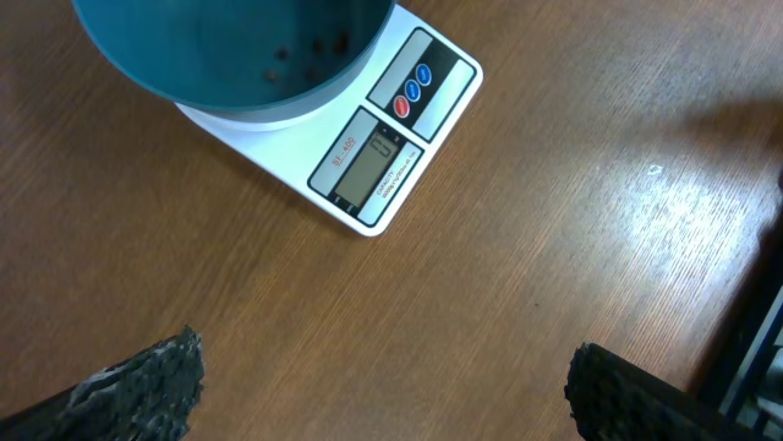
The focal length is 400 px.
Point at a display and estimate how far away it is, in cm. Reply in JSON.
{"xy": [379, 152], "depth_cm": 28.0}
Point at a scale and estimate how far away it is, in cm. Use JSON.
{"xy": [355, 152], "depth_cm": 27.7}
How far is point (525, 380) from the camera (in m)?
0.286
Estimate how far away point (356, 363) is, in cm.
28.1
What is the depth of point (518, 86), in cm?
31.0
